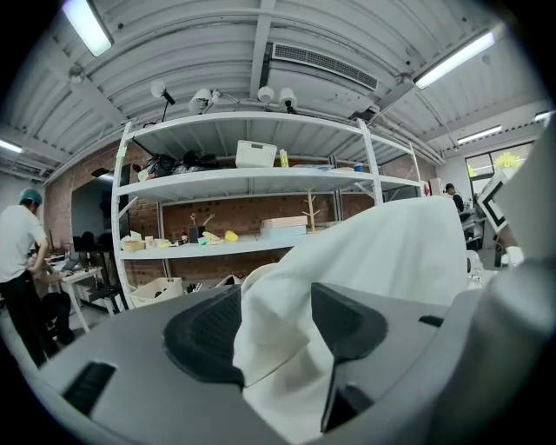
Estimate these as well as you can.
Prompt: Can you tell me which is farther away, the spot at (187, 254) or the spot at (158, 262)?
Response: The spot at (158, 262).

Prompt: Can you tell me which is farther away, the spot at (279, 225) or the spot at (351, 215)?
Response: The spot at (351, 215).

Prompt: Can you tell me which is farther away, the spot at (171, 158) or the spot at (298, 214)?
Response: The spot at (298, 214).

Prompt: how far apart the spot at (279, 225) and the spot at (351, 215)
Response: 127.8 cm.

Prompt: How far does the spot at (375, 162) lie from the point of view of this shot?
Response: 91.2 cm.

